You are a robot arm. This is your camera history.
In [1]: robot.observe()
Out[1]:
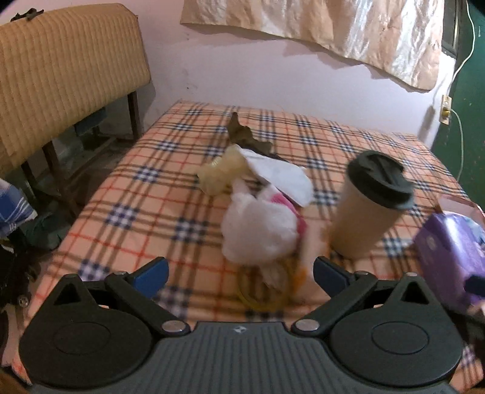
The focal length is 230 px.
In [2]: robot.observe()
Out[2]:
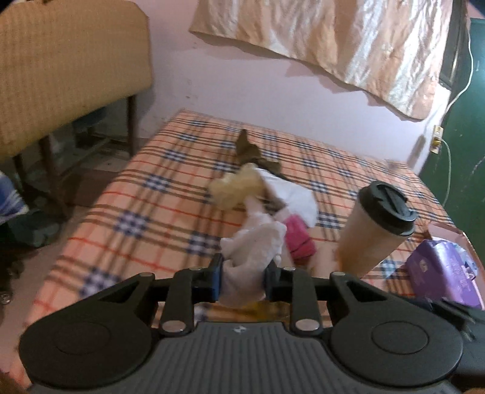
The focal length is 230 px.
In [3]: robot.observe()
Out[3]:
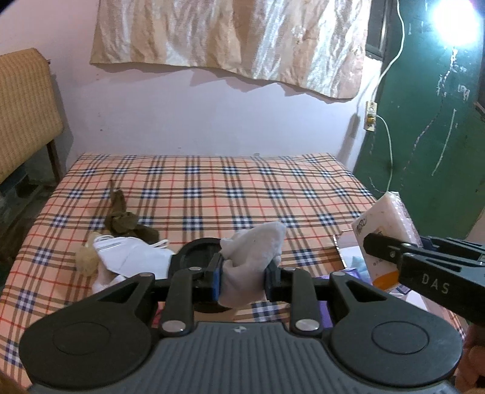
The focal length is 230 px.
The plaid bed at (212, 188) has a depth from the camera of 0.526 m.
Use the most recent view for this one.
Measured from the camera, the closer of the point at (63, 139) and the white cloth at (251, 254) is the white cloth at (251, 254).
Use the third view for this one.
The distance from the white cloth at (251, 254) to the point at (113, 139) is 1.114 m.
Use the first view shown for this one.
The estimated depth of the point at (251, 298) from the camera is 0.227 m.
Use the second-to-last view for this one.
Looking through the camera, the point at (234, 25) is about 0.734 m away.
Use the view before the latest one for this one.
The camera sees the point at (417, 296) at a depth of 0.264 m.
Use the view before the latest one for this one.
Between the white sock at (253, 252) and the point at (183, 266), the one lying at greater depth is the point at (183, 266).
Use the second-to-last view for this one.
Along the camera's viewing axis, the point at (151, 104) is 1.042 m out.
